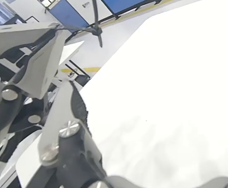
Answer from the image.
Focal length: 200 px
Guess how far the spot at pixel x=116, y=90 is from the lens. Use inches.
Approx. 17.5 in.
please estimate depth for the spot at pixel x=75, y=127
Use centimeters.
Approx. 9.3 cm.
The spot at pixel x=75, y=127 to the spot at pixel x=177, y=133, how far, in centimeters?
Approx. 18.4 cm.
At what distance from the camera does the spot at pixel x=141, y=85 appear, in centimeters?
Approx. 38.4 cm.
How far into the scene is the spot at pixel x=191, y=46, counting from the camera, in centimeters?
Approx. 34.3 cm.
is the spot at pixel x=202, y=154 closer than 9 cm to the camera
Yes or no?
No.
